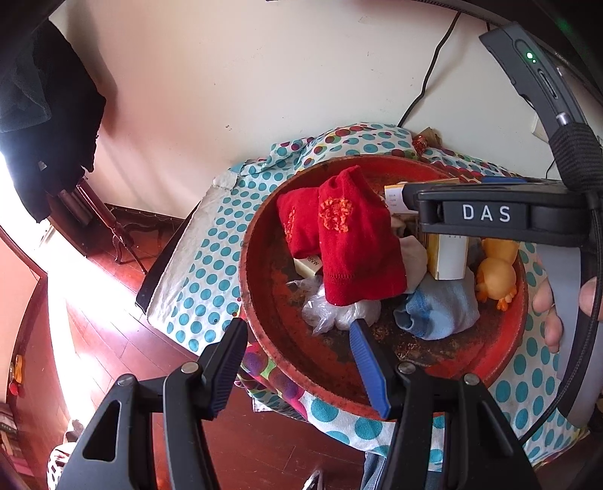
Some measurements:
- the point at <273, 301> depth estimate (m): 0.234
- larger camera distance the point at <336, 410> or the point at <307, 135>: point at <307, 135>
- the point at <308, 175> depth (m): 0.294
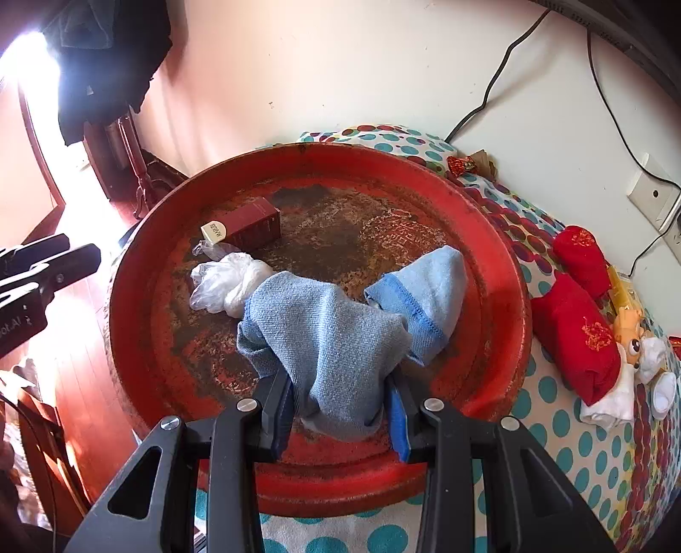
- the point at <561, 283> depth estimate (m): 0.170
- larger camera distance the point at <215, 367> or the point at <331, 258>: point at <331, 258>
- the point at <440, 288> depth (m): 0.145
